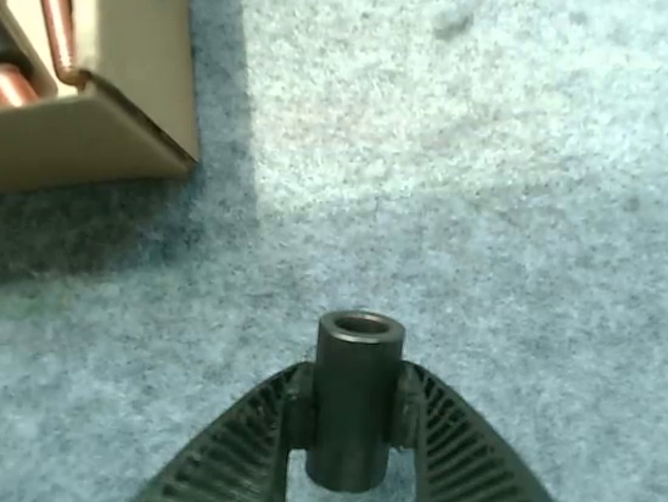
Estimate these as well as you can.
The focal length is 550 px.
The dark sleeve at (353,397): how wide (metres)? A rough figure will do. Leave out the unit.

0.02

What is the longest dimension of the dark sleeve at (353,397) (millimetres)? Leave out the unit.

39

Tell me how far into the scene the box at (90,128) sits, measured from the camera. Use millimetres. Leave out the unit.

118

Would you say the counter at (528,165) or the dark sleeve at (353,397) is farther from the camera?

counter

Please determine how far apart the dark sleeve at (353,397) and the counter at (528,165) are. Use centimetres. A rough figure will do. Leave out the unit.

8

